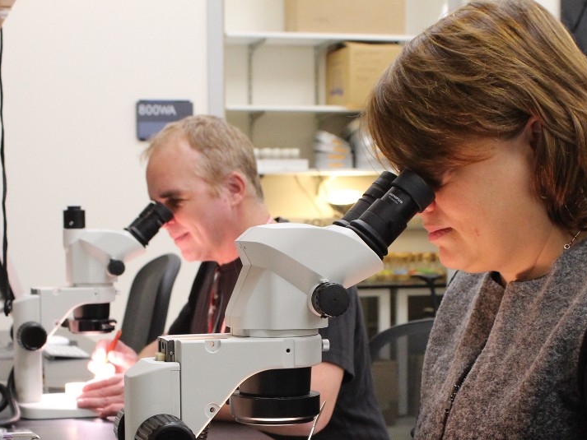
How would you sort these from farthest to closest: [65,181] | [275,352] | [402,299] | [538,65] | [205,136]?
[402,299] → [65,181] → [205,136] → [538,65] → [275,352]

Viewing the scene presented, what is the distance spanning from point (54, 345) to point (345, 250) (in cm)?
193

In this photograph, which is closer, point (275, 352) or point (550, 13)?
point (275, 352)

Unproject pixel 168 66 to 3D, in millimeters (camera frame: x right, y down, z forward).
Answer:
(-523, -643, 3632)

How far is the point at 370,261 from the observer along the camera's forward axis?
770mm

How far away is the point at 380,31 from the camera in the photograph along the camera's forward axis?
416cm

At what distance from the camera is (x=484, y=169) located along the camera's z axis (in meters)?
0.93

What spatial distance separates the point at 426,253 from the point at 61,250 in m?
1.89

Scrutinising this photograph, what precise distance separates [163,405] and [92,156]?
9.46 ft

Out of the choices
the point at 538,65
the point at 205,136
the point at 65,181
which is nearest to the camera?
the point at 538,65

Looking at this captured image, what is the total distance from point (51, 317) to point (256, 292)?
0.98 metres

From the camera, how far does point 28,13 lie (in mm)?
3498

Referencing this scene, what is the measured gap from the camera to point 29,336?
1.63 m

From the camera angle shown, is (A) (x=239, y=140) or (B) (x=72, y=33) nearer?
(A) (x=239, y=140)

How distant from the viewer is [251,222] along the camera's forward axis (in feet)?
6.08

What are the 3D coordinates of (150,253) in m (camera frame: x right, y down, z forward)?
(-0.59, 0.14, 3.57)

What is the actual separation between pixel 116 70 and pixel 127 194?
0.52 meters

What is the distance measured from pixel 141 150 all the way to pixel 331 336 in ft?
7.42

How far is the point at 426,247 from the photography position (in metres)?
4.55

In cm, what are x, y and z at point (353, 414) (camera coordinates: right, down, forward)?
(11, 34, 154)

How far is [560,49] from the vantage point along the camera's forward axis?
93cm

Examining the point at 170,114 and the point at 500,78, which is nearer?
the point at 500,78

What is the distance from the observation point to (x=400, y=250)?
178 inches
